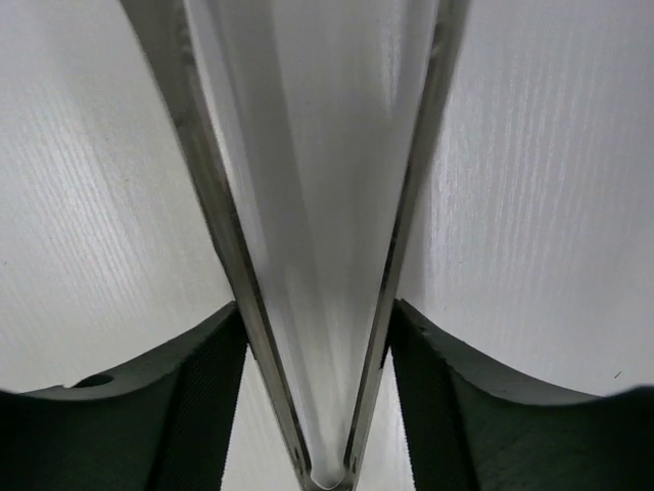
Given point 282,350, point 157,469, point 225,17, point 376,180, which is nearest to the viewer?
point 157,469

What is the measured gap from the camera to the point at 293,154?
12.6 cm

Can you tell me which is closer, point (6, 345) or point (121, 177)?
point (121, 177)

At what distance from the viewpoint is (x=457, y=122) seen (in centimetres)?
12.1

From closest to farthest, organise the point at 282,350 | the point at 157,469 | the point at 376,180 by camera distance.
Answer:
the point at 157,469
the point at 376,180
the point at 282,350

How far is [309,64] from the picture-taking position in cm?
11.5

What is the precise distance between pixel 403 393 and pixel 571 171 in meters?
0.089

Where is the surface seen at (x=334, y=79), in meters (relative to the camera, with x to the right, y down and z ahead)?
(0.002, -0.049, 0.116)

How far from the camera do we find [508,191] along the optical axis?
0.131 meters

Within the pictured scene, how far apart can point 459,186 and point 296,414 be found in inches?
4.71

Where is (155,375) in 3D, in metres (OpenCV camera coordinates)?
(-0.033, 0.024, 0.076)

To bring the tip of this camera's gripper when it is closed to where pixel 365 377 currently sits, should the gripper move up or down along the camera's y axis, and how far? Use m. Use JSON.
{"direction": "down", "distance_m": 0.034}

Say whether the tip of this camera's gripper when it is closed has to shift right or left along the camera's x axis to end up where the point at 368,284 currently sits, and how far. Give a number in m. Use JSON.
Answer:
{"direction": "right", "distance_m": 0.019}

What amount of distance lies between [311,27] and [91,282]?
11.8 centimetres

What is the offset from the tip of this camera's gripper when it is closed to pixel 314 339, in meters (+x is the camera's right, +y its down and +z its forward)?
(-0.001, 0.015, 0.009)

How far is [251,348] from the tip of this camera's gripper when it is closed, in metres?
0.035

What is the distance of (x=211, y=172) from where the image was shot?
0.424ft

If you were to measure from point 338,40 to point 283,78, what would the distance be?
1.9cm

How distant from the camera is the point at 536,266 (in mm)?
143

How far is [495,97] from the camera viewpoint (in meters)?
0.118

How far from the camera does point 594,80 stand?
11.5 centimetres

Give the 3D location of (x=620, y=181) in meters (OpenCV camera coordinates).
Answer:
(0.096, -0.022, 0.129)

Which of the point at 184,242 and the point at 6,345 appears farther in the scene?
the point at 6,345

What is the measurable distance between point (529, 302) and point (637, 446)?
123mm

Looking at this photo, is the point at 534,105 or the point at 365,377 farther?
the point at 365,377

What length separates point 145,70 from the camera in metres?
0.115

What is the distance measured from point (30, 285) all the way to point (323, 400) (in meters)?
0.124
